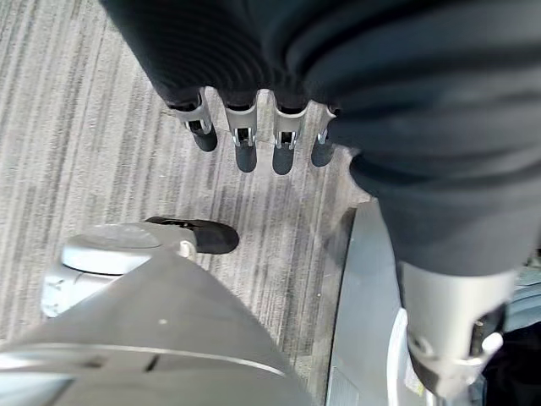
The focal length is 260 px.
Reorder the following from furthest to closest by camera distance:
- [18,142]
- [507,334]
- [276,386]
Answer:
[18,142] → [507,334] → [276,386]

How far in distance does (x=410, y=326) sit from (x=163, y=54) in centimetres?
10.2

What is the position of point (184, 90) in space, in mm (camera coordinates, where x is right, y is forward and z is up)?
(-29, 85, 42)

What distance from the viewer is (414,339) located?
7.9 centimetres

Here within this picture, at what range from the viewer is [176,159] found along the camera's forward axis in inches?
19.97

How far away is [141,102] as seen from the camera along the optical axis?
1.621 ft

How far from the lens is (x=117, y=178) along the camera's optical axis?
0.489 m

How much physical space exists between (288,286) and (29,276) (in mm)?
470

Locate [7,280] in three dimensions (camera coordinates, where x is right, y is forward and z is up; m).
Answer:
(-0.461, 0.450, -0.106)

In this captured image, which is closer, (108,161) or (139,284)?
(139,284)

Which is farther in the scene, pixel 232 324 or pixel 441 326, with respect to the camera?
pixel 232 324

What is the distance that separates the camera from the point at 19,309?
1.484 feet

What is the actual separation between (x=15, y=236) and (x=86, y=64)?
0.329 meters

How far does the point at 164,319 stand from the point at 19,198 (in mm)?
531

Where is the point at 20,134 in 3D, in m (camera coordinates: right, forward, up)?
(-0.444, 0.457, 0.148)

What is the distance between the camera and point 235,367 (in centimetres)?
9.0

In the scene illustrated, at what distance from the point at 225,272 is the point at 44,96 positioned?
1.483ft

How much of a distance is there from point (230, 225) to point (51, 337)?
1.453 ft

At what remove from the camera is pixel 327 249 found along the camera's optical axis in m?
0.585

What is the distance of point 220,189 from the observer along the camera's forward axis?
1.719ft

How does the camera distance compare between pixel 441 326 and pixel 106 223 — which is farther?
pixel 106 223

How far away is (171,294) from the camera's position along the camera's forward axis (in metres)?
0.139

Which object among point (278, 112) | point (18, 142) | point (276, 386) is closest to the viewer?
point (276, 386)
